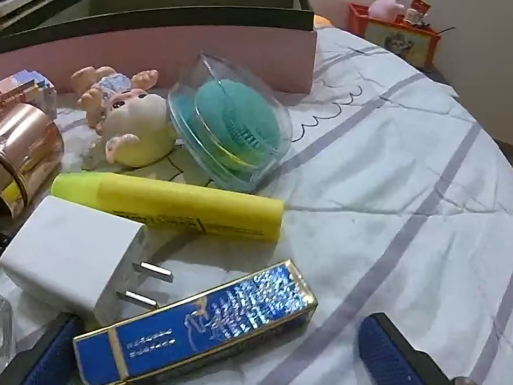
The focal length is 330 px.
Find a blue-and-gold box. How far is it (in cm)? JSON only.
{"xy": [207, 326], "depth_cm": 9.7}
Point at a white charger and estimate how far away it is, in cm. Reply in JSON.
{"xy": [72, 256], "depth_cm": 10.8}
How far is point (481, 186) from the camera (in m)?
0.15
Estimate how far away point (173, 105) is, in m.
0.15
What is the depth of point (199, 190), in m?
0.12
